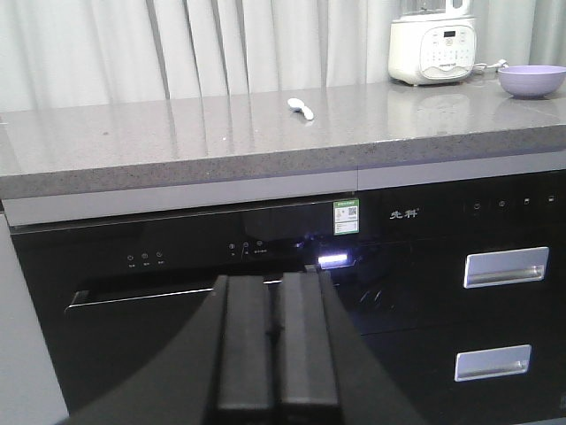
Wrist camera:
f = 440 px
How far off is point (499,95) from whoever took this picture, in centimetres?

99.4 cm, roughly.

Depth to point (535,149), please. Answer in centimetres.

It's about 76.1 cm away.

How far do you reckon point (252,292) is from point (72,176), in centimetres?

roughly 67.4 cm

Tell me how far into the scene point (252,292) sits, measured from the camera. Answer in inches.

Its depth is about 4.1 in.

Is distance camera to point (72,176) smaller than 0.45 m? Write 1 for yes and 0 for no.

0

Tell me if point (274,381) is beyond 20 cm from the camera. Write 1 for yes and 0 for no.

0

